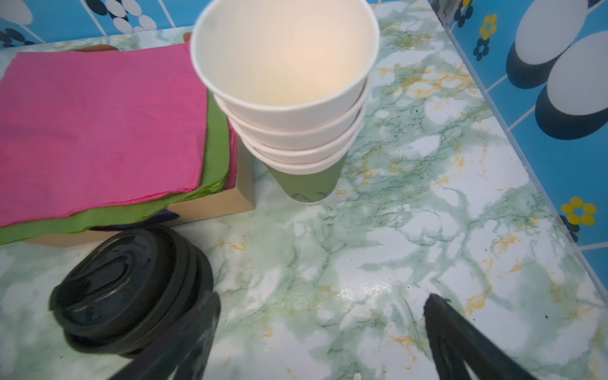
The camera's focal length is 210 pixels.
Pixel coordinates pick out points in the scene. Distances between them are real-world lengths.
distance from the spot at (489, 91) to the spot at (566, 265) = 26.3 centimetres.
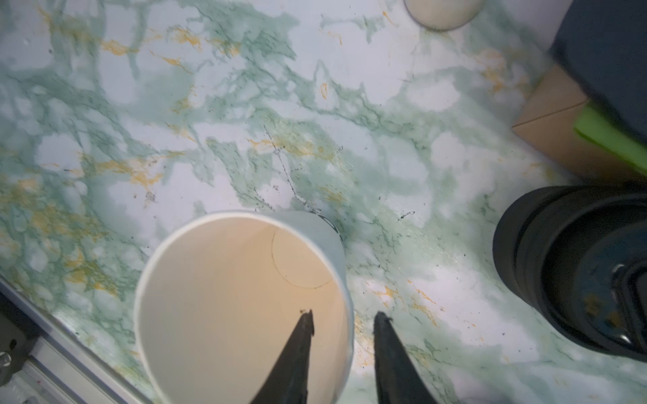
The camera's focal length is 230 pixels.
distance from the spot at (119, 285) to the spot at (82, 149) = 12.4 centimetres.
